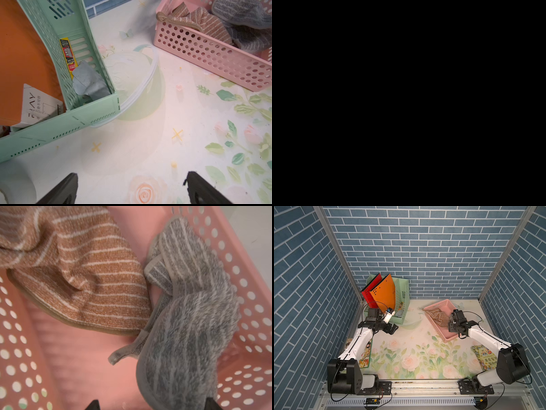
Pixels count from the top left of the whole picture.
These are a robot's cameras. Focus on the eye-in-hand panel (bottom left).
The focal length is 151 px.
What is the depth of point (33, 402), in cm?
14.6
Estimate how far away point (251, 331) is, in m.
0.181
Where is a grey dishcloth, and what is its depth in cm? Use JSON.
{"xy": [187, 328], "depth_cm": 14.7}
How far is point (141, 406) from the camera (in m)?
0.191
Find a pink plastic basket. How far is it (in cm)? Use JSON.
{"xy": [0, 341], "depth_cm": 14.1}
